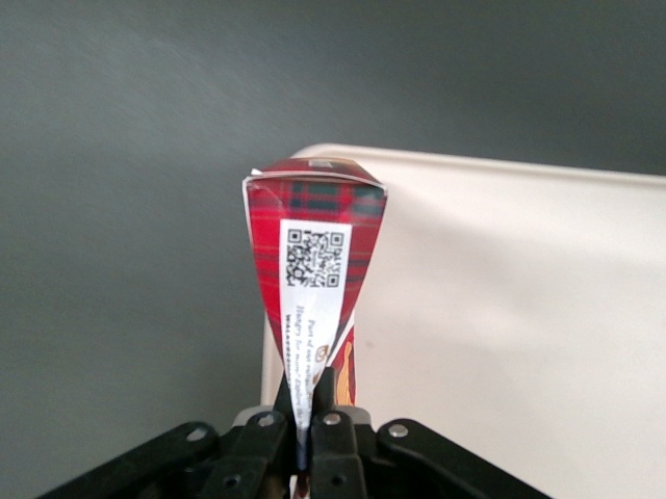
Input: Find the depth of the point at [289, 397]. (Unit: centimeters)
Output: Roughly 13.0 centimeters.
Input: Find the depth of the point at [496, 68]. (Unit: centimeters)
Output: Roughly 24.5 centimeters.
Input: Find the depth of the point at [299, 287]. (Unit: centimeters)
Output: Roughly 11.8 centimeters.
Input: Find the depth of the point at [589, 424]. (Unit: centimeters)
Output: Roughly 28.4 centimeters.
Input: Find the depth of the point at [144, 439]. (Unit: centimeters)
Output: Roughly 29.5 centimeters.
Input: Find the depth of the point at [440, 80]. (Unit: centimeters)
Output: Roughly 24.6 centimeters.
